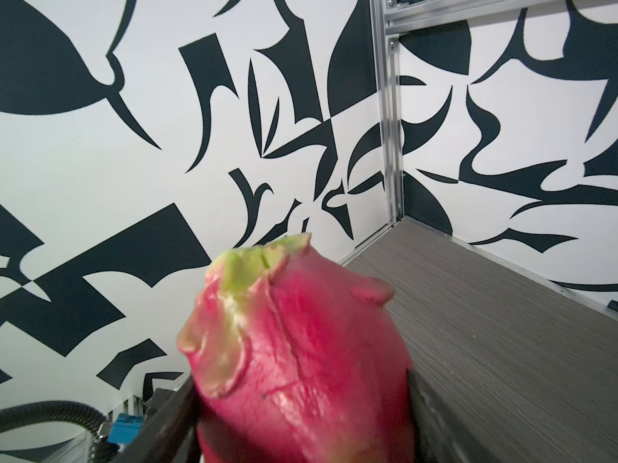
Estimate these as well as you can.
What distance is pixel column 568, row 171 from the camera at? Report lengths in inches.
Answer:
15.3 in
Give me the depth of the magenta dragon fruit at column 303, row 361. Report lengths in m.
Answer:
0.068 m
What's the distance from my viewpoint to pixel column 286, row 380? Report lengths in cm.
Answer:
6.6 cm
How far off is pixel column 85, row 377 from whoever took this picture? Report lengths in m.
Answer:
0.450 m
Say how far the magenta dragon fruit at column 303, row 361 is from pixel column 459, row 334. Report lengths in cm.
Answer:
46.6 cm
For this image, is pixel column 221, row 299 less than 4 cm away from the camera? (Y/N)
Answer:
N
